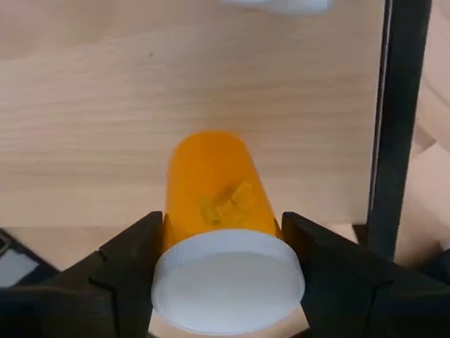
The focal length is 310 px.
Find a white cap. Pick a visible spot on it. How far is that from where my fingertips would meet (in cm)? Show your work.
Where the fingertips would meet: pixel (226, 222), depth ≈ 10.9 cm
White cap: pixel (228, 287), depth ≈ 8.3 cm
Ahead = object depth - fingertip depth = 8.3 - 10.9 = -2.6 cm
Right of the fingertips ≈ -0.2 cm
Down from the fingertips ≈ 1.4 cm
Distance = √(ahead² + right² + down²) = √((-2.6)² + (-0.2)² + 1.4²) = 3.0 cm
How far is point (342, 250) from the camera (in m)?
0.07
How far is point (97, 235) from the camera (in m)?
0.42
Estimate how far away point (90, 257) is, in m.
0.07
